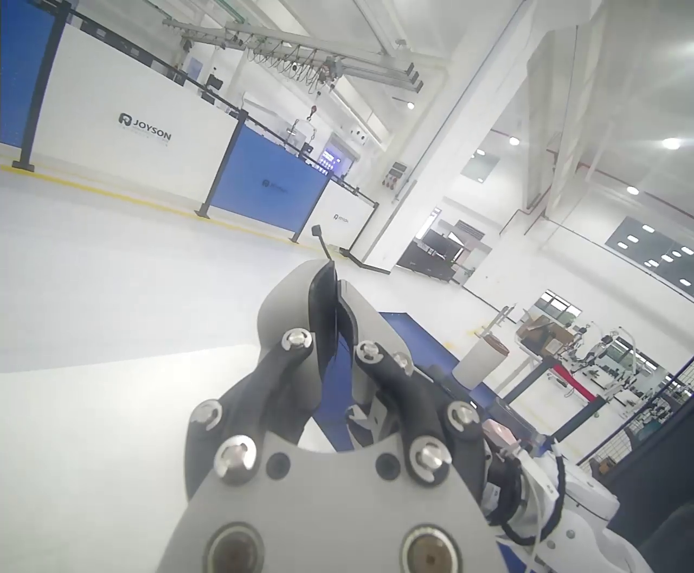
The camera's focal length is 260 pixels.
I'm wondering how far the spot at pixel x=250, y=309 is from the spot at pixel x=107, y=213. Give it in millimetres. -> 1356 millimetres
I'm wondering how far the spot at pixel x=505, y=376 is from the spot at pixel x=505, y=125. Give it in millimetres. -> 5979 millimetres
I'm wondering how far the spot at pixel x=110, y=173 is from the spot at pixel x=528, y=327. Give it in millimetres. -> 4166 millimetres
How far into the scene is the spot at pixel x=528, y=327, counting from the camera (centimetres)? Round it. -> 252 centimetres
